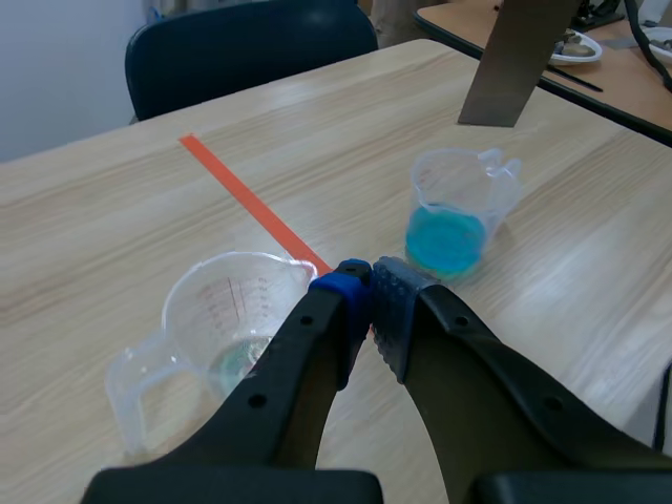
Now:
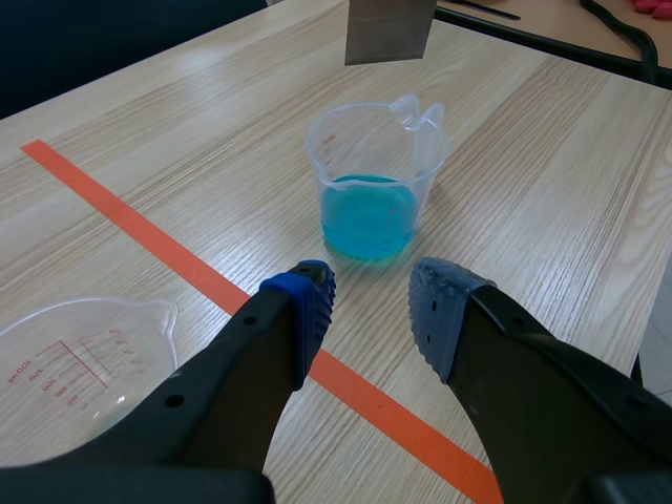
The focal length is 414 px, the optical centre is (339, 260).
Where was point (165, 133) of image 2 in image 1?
[287, 144]
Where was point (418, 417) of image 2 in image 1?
hidden
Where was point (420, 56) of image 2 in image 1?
[514, 125]
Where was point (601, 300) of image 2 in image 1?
[628, 340]
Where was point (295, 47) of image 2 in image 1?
[398, 89]
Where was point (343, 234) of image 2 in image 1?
[423, 247]
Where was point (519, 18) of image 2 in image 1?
[601, 90]
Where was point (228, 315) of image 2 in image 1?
hidden
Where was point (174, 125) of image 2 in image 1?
[295, 139]
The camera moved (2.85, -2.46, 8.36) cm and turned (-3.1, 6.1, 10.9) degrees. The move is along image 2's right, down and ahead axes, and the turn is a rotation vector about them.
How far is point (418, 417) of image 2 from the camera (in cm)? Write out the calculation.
Same point in image 1: hidden, so can't triangulate
Depth ≈ 24.4 cm
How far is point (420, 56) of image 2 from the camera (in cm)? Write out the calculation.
Same point in image 1: (514, 125)
Lens distortion: small
Without the rotation = (514, 125) rotated by (3.1, -6.1, -10.9) degrees = (438, 79)
Shift in y = 79 − 56 = 23 px
Pixels from centre = 79 − 260 = -181 px
Depth = (focal length × move down − pixels from centre × move ahead) ÷ shift = (414 × (-2.46) − (-181) × 8.36) ÷ 23 = (-1018.44 − (-1513.16)) ÷ 23 = 494.72 ÷ 23 = 21.5 cm
